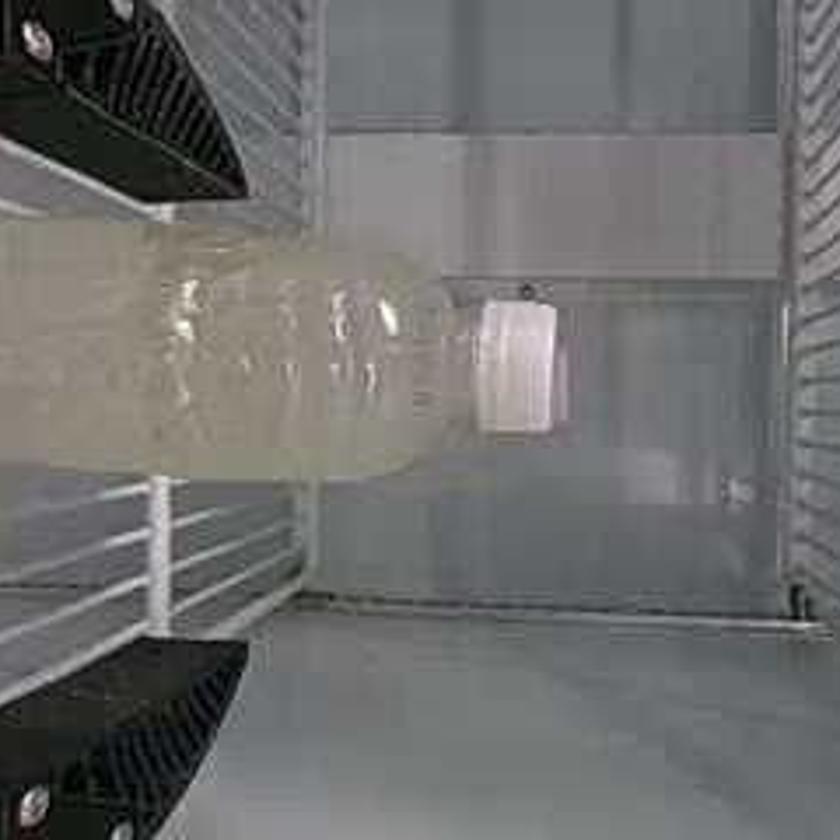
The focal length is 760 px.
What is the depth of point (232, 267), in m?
0.163
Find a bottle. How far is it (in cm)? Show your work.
Position in the image: (187, 351)
Edges: (176, 473), (191, 225)
Size in pixels = √((191 − 176)² + (473 − 225)²) = 248 px
Physical size ≈ 5.6 cm
Depth = focal length × physical size ÷ size in pixels = 760 × 5.6 ÷ 248 = 17.2 cm
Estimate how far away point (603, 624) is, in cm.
40.4
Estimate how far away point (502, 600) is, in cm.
45.1
